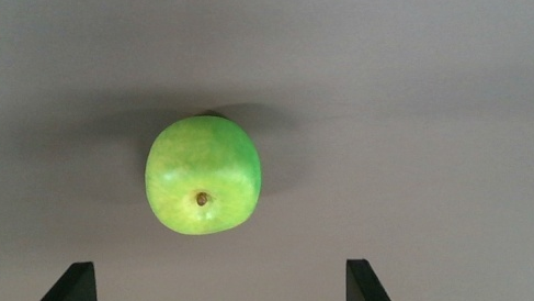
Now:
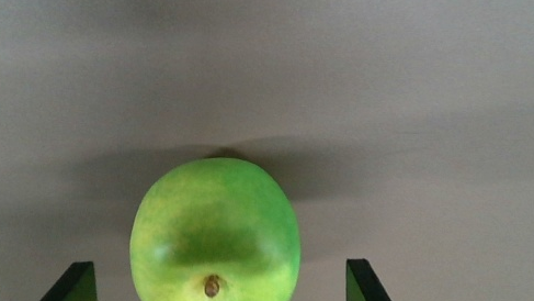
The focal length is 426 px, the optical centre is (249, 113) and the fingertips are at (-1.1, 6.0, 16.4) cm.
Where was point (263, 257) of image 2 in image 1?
[237, 179]
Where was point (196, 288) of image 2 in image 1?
[192, 199]
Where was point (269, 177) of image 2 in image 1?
[241, 129]
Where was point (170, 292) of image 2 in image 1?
[174, 201]
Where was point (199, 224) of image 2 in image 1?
[196, 157]
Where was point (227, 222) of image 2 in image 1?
[214, 156]
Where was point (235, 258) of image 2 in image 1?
[218, 179]
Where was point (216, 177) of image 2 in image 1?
[207, 127]
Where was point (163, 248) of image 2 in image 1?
[171, 172]
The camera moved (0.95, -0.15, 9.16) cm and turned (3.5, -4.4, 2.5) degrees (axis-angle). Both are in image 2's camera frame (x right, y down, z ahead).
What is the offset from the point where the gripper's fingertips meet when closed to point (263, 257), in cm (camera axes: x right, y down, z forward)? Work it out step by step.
Match in image 1: (237, 179)
Lens distortion: small
Without the rotation = (237, 179) rotated by (-3.5, 4.4, -2.5) degrees = (273, 206)
Shift in y = 206 - 257 = -51 px
Pixels from centre = 206 - 113 = 93 px
Depth = (focal length * move down - pixels from centre * move ahead) / shift = (426 * (-0.15) - 93 * 9.16) / (-51) = (-63.9 - 851.88) / (-51) = -915.78 / (-51) = 18.0 cm
Right of the camera = (x - centre x) * depth / focal length = (263 - 249) * 18.0 / 426 = 0.6 cm
Down from the camera = (y - centre y) * depth / focal length = (257 - 113) * 18.0 / 426 = 6.1 cm
From the fingertips = (right, down, depth) - fingertips = (0.6, 6.1, 18.0) - (-1.1, 6.0, 16.4) = (1.7, 0.1, 1.6) cm
Would closing now pinch that exact spot? no
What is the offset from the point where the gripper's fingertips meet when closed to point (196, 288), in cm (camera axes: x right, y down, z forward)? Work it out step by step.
Match in image 1: (192, 199)
Lens distortion: small
Without the rotation = (192, 199) rotated by (-3.5, 4.4, -2.5) degrees = (229, 227)
Shift in y = 227 - 288 = -61 px
Pixels from centre = 227 - 113 = 114 px
Depth = (focal length * move down - pixels from centre * move ahead) / shift = (426 * (-0.15) - 114 * 9.16) / (-61) = (-63.9 - 1044.24) / (-61) = -1108.14 / (-61) = 18.2 cm
Right of the camera = (x - centre x) * depth / focal length = (196 - 249) * 18.2 / 426 = -2.3 cm
Down from the camera = (y - centre y) * depth / focal length = (288 - 113) * 18.2 / 426 = 7.5 cm
From the fingertips = (right, down, depth) - fingertips = (-2.3, 7.5, 18.2) - (-1.1, 6.0, 16.4) = (-1.2, 1.5, 1.8) cm
Would closing now pinch that exact spot? maybe
